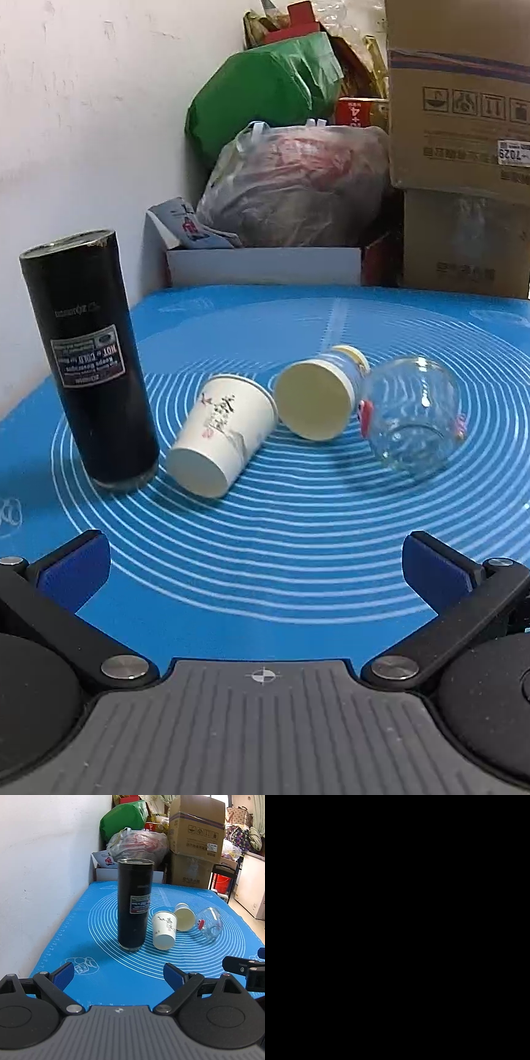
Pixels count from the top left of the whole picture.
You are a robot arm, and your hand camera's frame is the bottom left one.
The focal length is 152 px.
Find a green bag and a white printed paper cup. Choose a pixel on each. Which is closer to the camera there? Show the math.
Green bag: at (121, 819), depth ≈ 74.6 cm
White printed paper cup: at (165, 930), depth ≈ 32.9 cm
Compare the depths: 32.9 < 74.6
Closer: white printed paper cup
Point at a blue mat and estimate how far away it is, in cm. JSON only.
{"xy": [99, 978], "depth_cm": 28.2}
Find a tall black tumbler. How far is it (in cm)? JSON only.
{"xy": [134, 905], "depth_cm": 27.9}
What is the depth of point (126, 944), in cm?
33.4
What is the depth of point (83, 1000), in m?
0.241
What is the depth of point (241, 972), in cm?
12.1
